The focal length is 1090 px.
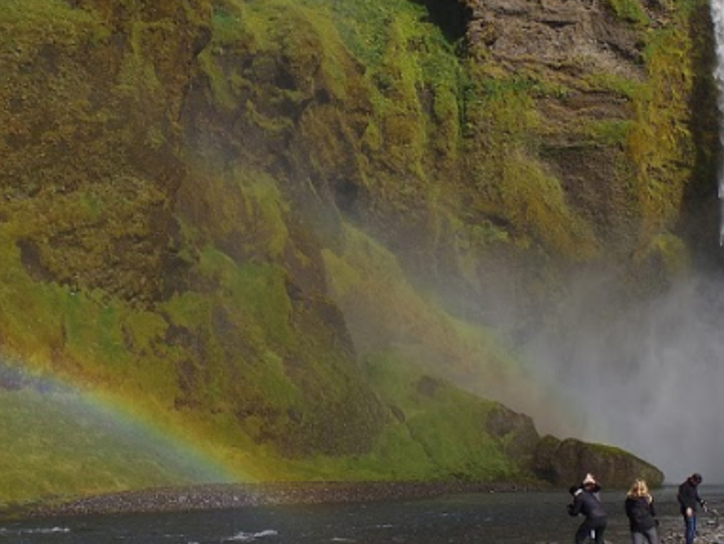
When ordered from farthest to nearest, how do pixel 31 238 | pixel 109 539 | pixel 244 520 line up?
pixel 31 238, pixel 244 520, pixel 109 539

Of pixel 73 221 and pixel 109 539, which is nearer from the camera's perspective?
pixel 109 539

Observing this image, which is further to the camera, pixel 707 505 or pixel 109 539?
pixel 707 505

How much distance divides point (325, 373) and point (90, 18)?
3002 cm

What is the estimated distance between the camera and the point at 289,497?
5895cm

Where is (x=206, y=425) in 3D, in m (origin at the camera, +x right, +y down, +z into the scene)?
(-9.59, 9.39, 66.62)

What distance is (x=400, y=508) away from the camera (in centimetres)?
5586

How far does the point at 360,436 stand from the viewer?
75030mm

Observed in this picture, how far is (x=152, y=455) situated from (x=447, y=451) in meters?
26.3

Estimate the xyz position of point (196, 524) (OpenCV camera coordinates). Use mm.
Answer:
(-6661, 10100, 43691)

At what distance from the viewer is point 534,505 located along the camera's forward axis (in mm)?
61112

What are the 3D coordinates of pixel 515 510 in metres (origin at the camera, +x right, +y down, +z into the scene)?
(7.47, 11.79, 56.15)

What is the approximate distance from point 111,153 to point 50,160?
4368mm

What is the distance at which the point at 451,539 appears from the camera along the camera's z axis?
1565 inches

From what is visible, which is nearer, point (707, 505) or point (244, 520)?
point (244, 520)

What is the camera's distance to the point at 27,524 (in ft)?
136

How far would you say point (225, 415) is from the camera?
224ft

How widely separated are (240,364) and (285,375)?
3.55 meters

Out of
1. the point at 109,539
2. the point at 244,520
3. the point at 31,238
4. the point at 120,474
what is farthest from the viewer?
the point at 31,238

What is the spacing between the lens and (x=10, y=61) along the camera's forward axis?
6994 cm

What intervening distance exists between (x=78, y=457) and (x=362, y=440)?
81.7 ft

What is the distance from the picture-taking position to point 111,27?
7582cm

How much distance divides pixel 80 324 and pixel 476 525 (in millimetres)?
29422
